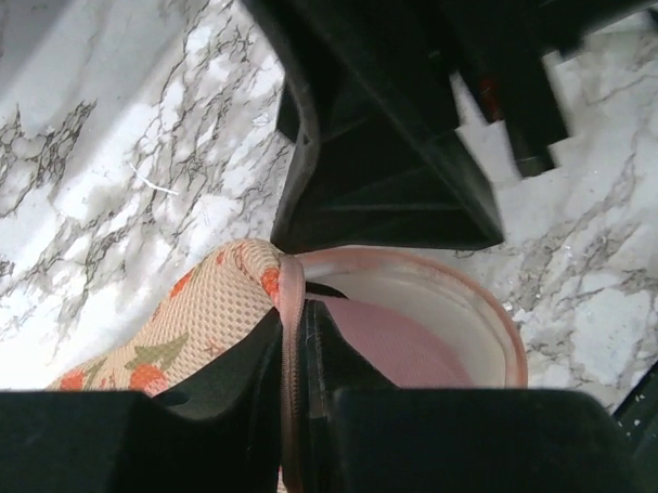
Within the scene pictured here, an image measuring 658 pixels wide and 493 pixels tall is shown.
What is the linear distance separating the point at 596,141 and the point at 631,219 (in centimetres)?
5.0

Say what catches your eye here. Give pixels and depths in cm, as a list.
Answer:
- bag (429, 299): 20.3 cm

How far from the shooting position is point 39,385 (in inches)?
11.87

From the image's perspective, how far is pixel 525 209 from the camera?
0.925 feet

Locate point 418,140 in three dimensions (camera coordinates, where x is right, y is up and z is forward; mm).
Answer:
(18, 21, 95)

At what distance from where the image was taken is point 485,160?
0.939 feet

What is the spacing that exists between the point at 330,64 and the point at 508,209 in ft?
0.73

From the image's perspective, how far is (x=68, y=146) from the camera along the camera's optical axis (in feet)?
1.02

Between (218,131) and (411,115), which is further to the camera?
(218,131)

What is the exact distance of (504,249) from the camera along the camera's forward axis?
0.923 feet

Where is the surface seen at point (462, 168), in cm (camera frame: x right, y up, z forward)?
(3.2, 1.9, 11.3)

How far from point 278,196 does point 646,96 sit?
22.8 centimetres

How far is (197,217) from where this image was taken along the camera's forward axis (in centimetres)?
30.0

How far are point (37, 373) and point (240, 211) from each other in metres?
0.17

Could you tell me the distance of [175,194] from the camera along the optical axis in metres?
0.30

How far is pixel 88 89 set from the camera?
31.4 cm

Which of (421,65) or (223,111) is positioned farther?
(223,111)

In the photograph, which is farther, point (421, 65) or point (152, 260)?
point (152, 260)
